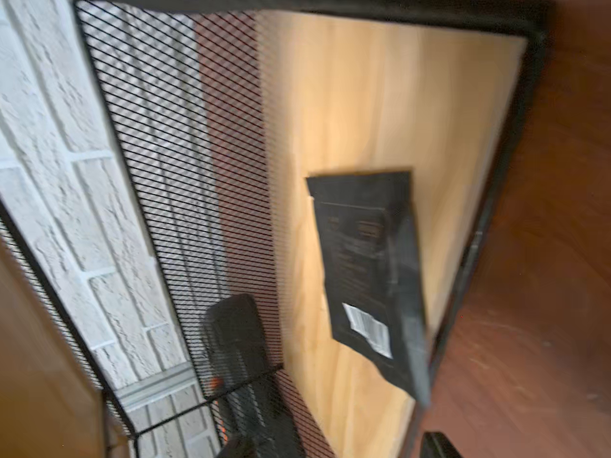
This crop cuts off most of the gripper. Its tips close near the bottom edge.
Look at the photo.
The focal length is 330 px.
depth from camera for the black tea bag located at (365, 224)
Tell me briefly.
=> Roughly 15.1 centimetres from the viewpoint.
How far vertically does the black tea bag sit from the gripper's forward line, in the gripper's own frame? Answer in a sentence.
=> Moving 3.8 centimetres up aligns it.
My fingers vs the black tea bag: how far apart, left to right? Tell me briefly.
=> 1.0 centimetres right or so.
